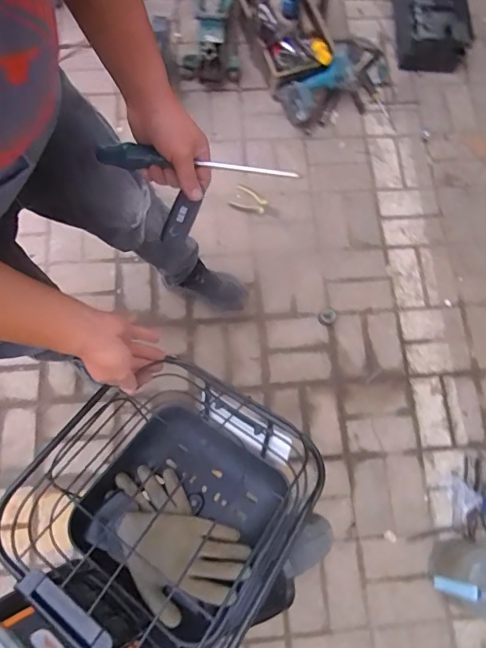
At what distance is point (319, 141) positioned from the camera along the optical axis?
1432mm

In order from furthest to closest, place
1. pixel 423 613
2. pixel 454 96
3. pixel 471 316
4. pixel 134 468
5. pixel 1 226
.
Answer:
pixel 454 96 > pixel 471 316 > pixel 423 613 > pixel 134 468 > pixel 1 226

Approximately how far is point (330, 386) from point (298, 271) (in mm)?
350

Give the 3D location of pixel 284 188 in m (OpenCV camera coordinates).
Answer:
(0.127, -0.414, 1.371)

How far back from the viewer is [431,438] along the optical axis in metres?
1.194

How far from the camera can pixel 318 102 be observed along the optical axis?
144.4 centimetres

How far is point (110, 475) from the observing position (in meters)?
0.665

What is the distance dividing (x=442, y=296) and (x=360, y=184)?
0.425 m

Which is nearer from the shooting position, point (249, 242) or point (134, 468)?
point (134, 468)

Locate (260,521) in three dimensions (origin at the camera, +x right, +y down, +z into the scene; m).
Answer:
(0.025, 0.281, 0.638)

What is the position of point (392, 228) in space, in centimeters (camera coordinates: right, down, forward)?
(45.4, -28.9, 136.1)

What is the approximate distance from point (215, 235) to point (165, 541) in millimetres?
889

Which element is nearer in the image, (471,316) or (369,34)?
(471,316)

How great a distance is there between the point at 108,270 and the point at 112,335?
2.695 ft

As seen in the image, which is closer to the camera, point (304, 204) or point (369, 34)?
point (304, 204)

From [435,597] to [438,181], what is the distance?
1.157m

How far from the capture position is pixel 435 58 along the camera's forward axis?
1.435 meters

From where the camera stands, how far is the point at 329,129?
143.8cm

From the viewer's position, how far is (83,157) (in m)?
0.633

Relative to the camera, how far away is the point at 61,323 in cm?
45.5

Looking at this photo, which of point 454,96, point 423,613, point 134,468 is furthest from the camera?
point 454,96

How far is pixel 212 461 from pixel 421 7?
1.611m

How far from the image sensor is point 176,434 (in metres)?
0.700
